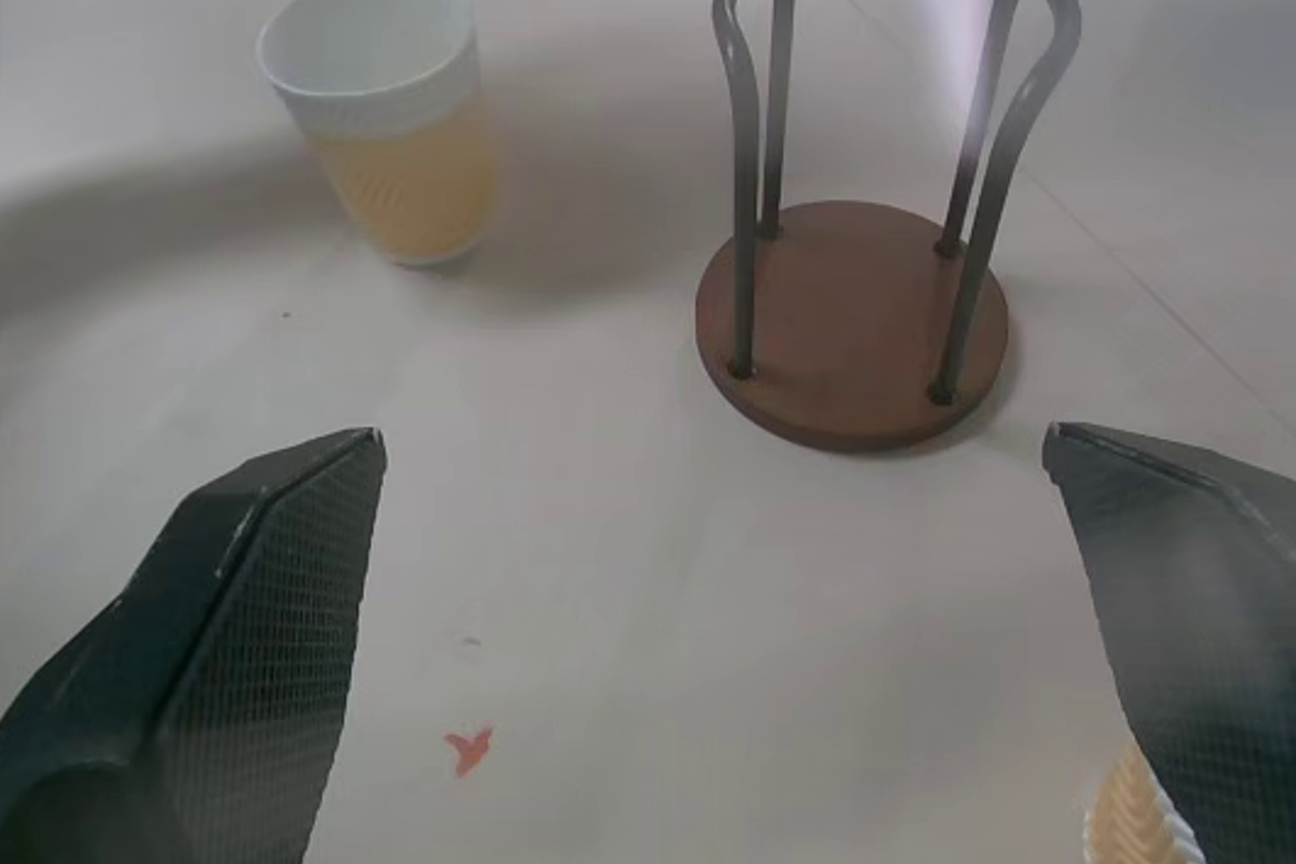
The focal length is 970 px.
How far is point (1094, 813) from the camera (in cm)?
23.1
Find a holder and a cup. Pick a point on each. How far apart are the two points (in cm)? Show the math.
Holder: at (850, 330), depth ≈ 32.2 cm
Cup: at (369, 57), depth ≈ 34.1 cm
Gap across the image ≈ 19.2 cm
Depth gap = 34.1 − 32.2 = 1.9 cm
Distance = √(gap across the image² + depth gap²) = √(19.2² + 1.9²) = 19.3 cm
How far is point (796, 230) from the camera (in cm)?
35.2
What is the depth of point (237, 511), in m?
0.074
